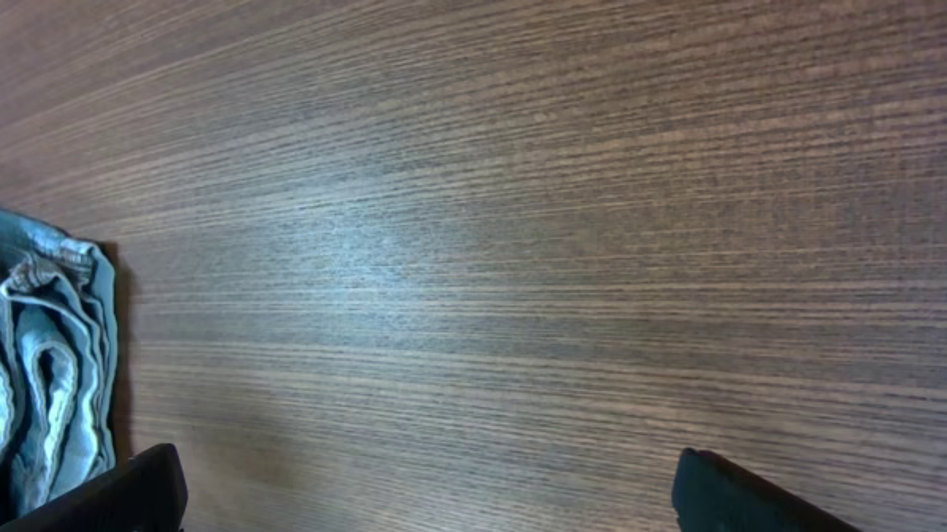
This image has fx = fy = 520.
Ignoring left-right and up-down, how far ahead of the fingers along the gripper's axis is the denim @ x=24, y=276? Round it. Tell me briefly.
Estimated 17 cm.
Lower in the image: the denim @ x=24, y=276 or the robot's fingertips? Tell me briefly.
In the image, the robot's fingertips appear lower than the denim @ x=24, y=276.
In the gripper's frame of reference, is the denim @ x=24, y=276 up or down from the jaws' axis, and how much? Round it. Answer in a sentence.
The gripper should go 4 cm down.
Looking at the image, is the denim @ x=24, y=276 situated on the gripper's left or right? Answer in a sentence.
I'm going with left.
